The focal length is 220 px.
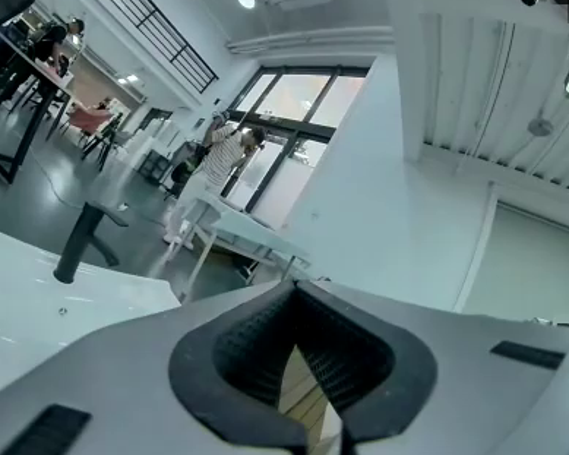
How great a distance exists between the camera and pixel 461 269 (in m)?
2.31

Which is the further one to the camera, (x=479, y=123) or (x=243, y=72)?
(x=243, y=72)

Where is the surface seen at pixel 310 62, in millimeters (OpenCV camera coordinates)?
(600, -3789, 4150)

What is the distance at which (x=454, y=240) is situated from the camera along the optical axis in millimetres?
2403

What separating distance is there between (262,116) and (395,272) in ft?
13.22

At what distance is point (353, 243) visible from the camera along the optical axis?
290.9cm

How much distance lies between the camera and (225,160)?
2499 mm

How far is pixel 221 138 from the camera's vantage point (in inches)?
95.52

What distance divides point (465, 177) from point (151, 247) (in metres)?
4.04

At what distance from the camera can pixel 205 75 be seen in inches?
195.98

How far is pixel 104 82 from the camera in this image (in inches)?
134.62

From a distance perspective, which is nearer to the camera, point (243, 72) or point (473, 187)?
point (473, 187)

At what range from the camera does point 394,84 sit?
297.6cm

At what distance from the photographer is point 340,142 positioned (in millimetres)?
3200

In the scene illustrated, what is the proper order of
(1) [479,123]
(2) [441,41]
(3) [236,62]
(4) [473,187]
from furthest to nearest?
1. (3) [236,62]
2. (4) [473,187]
3. (1) [479,123]
4. (2) [441,41]

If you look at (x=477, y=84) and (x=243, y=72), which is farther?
(x=243, y=72)

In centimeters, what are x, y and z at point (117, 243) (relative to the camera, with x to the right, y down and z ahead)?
(-165.2, 23.2, 196.7)

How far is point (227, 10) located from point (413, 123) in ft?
18.44

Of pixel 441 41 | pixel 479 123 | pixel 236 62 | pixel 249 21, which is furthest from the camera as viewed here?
pixel 236 62

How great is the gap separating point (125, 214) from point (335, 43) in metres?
5.11

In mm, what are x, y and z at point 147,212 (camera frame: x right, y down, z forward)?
(-1978, -138, 2938)

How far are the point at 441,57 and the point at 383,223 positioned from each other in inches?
80.67

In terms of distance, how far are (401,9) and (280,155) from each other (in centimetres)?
318.6
